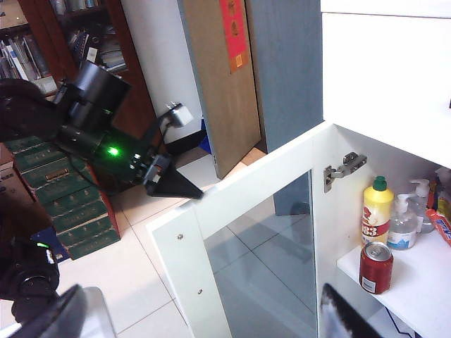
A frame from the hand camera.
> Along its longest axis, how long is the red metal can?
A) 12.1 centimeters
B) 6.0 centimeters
A) 12.1 centimeters
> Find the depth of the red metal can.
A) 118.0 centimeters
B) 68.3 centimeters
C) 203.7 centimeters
B) 68.3 centimeters
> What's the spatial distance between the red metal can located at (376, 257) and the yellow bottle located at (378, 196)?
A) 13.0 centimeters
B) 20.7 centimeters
A) 13.0 centimeters
